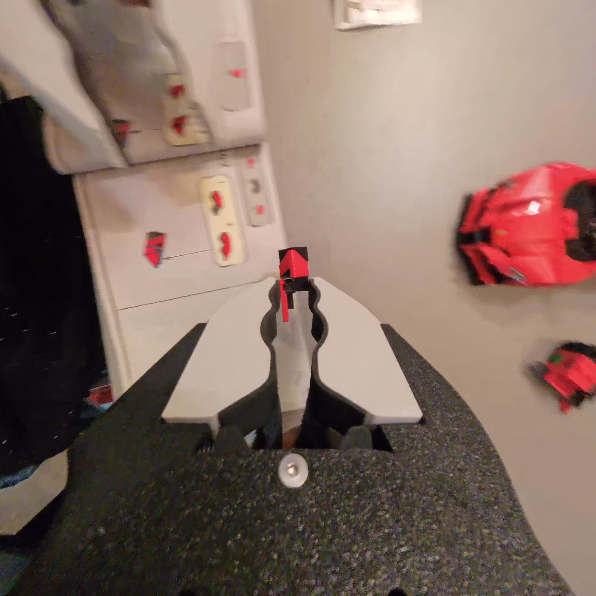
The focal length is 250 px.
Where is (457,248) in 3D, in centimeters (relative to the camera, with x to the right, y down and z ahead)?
(10.8, -3.3, 16.9)

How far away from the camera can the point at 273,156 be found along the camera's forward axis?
0.166m

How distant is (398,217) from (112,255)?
0.193 metres

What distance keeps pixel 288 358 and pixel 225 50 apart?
0.200 meters

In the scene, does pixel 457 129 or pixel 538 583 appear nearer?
pixel 538 583

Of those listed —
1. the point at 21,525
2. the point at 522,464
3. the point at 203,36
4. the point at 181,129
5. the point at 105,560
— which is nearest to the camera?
the point at 105,560

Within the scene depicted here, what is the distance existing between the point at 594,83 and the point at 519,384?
205 millimetres

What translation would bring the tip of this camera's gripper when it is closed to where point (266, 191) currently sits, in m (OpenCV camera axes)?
(-0.020, -0.062, 0.022)

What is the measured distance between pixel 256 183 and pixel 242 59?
7.4cm

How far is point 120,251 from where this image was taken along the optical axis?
167 millimetres

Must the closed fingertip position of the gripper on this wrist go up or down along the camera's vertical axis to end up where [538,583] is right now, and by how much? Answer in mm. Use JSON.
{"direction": "down", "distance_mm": 55}

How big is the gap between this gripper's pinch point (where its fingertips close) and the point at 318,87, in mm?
133

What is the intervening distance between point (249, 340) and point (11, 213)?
0.233 metres

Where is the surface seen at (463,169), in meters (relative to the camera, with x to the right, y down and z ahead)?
(0.111, -0.086, 0.167)

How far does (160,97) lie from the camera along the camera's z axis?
5.83 inches

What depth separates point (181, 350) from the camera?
0.269 feet

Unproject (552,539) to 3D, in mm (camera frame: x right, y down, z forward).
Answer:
(177, 167, 174)

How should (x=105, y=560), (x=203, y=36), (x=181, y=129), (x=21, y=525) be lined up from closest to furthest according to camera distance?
1. (x=105, y=560)
2. (x=203, y=36)
3. (x=181, y=129)
4. (x=21, y=525)

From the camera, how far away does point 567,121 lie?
0.166 m

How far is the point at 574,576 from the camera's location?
0.174 meters

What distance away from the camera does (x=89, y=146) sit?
0.114m

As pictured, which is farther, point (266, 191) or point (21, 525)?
point (21, 525)

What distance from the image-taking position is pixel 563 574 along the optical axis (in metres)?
0.174

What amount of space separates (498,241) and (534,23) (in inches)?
5.97

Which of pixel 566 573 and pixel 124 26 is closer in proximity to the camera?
pixel 124 26

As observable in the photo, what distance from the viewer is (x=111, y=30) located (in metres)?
0.151

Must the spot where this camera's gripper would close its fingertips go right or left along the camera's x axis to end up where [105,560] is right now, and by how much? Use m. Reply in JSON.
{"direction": "left", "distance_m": 0.028}
